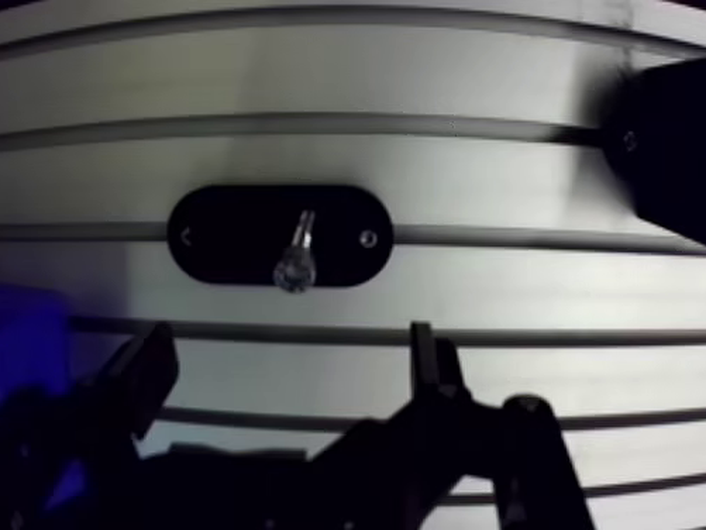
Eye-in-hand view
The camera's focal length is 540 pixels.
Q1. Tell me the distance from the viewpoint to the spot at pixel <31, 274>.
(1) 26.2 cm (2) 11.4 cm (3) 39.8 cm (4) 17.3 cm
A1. (1) 26.2 cm

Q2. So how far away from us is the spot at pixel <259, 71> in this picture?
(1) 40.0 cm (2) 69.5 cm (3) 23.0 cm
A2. (3) 23.0 cm

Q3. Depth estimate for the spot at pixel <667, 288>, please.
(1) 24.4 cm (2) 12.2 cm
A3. (1) 24.4 cm

